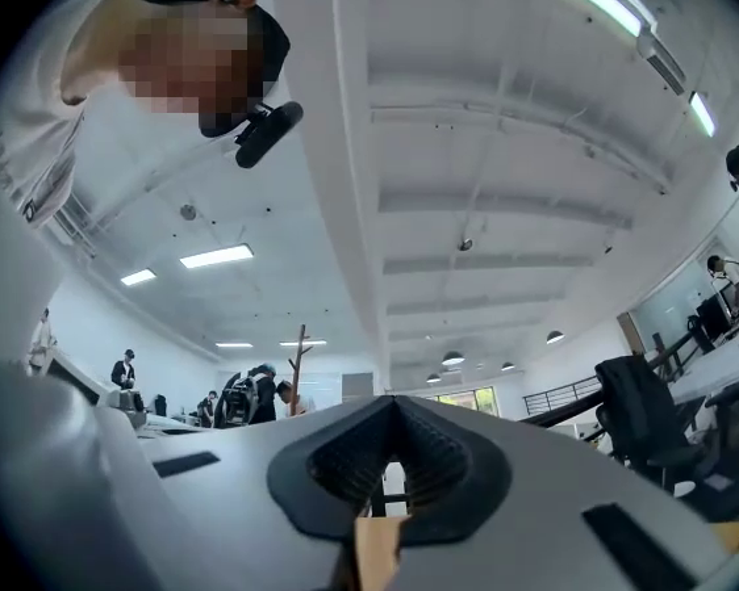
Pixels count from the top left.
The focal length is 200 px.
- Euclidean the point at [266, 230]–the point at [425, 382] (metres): 6.31
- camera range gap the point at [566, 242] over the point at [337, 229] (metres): 1.67
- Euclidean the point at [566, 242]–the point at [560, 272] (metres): 1.08
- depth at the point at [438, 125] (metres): 1.51
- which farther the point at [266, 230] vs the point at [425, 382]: point at [425, 382]
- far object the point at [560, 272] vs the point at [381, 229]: point at [560, 272]
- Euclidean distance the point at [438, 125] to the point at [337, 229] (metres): 1.55
